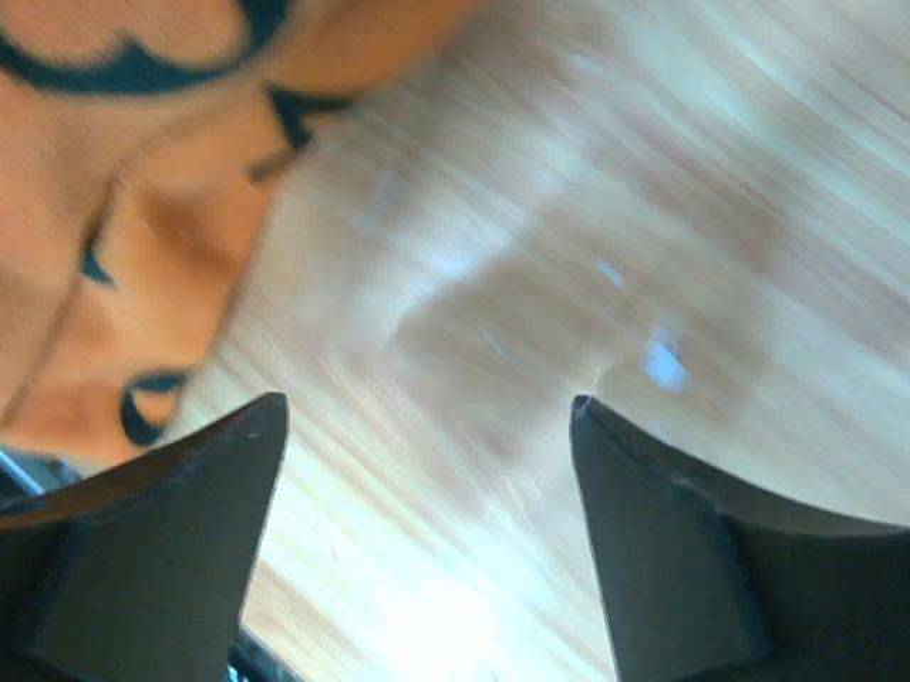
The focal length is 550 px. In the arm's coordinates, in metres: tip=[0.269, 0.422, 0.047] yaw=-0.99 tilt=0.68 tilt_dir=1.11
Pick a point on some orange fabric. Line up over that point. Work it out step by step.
Orange fabric: pixel (150, 142)
Where the gripper would land: (458, 381)
Error right in the picture ≈ -0.055 m
Error up in the picture ≈ 0.069 m
Picture right, in the arm's axes = (cos(yaw), sin(yaw)) = (cos(-0.99), sin(-0.99)) = (0.549, -0.836)
Picture up, in the arm's axes = (-sin(yaw), cos(yaw)) = (0.836, 0.549)
Move = error right × picture right + error up × picture up = -0.055 × (0.549, -0.836) + 0.069 × (0.836, 0.549) = (0.027, 0.084) m
Goal = tip + move = (0.269, 0.422) + (0.027, 0.084) = (0.296, 0.506) m
Length of the move = √(0.027² + 0.084²) = 0.088 m
Lined up to begin with (within 0.02 m)? 0.088 ≥ 0.02, so no
